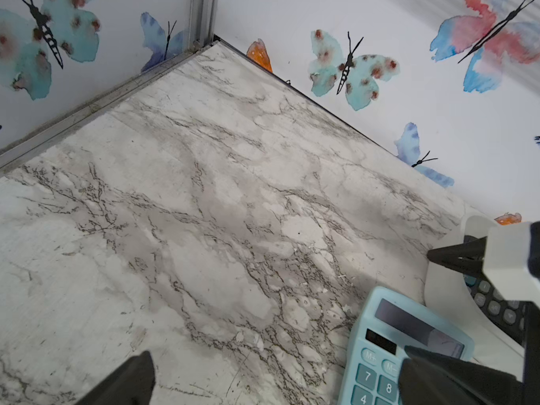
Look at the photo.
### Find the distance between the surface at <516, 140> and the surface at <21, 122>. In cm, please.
68.1cm

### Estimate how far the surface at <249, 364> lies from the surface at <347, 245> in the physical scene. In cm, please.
17.6cm

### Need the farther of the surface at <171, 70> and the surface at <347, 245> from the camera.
the surface at <171, 70>

